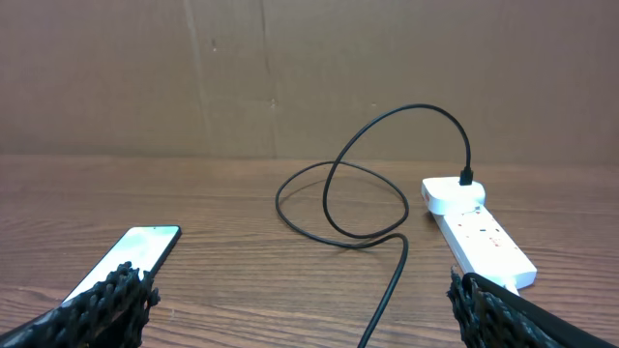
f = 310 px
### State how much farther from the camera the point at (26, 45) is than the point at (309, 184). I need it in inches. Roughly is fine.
My estimate is 4 inches.

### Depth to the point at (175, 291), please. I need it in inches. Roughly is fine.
Looks like 13 inches.

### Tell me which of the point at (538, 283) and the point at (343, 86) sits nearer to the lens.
The point at (538, 283).

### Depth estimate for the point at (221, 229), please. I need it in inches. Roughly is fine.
Approximately 17 inches.

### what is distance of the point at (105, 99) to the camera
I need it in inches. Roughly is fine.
I'd estimate 26 inches.

